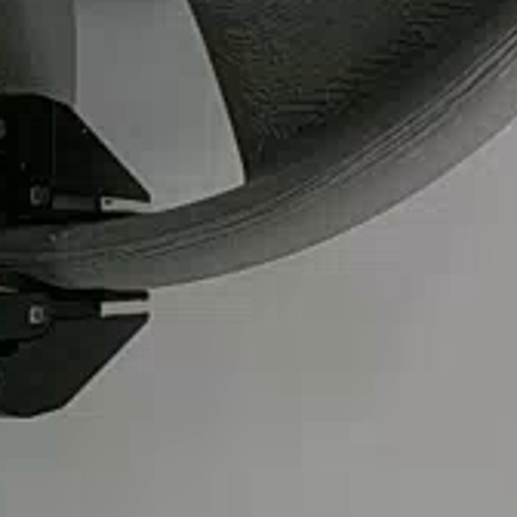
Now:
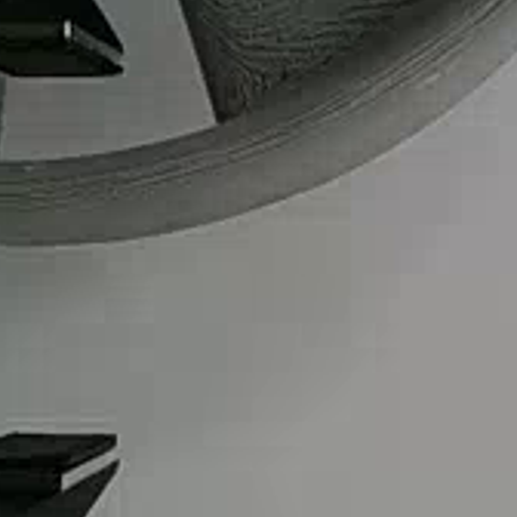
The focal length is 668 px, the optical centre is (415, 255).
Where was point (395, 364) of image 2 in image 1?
[424, 367]
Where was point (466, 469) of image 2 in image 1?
[487, 458]
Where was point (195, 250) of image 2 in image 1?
[249, 269]
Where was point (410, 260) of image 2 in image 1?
[436, 275]
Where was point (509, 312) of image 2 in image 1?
out of view
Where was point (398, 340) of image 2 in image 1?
[426, 345]
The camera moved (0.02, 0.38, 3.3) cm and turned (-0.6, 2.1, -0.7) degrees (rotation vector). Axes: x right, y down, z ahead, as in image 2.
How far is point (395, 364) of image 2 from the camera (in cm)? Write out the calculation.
Match in image 1: (424, 367)
Lens distortion: small
Without the rotation = (424, 367) rotated by (0.6, -2.1, 0.7) degrees = (398, 360)
Parallax in y = 360 - 364 = -4 px, too small to triangulate
Depth ~ 22.2 cm
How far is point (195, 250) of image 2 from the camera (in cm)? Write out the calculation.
Match in image 1: (249, 269)
Lens distortion: small
Without the rotation = (249, 269) rotated by (0.6, -2.1, 0.7) degrees = (223, 260)
Parallax in x = 223 - 195 = 28 px
Pixels from centre = 223 - 415 = -192 px
Depth = (focal length * move right - pixels from centre * move ahead) / parallax = (668 * 0.02 - (-192) * 3.3) / 28 = (13.36 - (-633.6)) / 28 = 646.96 / 28 = 23.1 cm
